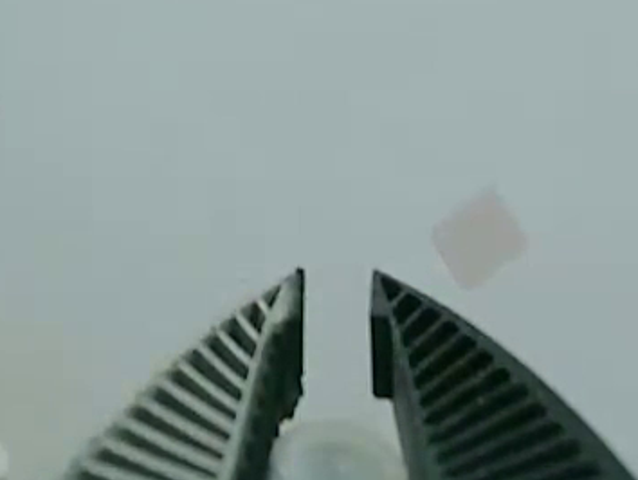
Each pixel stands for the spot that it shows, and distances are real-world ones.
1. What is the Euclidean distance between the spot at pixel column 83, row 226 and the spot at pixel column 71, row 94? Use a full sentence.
The spot at pixel column 83, row 226 and the spot at pixel column 71, row 94 are 3.3 in apart.
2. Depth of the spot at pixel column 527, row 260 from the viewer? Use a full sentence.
The depth of the spot at pixel column 527, row 260 is 24.3 in.
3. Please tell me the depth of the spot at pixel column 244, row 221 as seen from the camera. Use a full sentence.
Looking through the camera, the spot at pixel column 244, row 221 is about 22.5 in away.
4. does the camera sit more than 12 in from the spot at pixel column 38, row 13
yes
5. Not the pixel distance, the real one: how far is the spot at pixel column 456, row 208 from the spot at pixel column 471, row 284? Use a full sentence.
From the spot at pixel column 456, row 208 to the spot at pixel column 471, row 284 it is 2.4 in.
